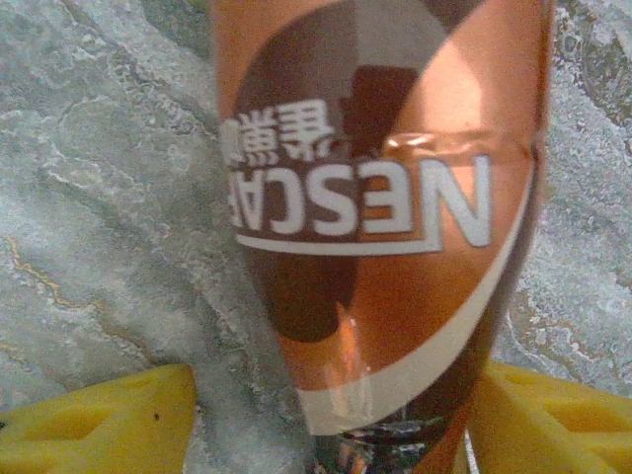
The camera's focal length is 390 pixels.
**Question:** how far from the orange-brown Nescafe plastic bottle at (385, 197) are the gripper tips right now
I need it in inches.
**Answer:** 2.2 inches in a straight line.

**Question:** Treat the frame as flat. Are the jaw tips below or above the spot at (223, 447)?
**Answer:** The jaw tips appear above the spot at (223, 447) in the frame.

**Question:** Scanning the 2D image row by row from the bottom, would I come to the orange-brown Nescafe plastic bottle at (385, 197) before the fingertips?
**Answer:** No.

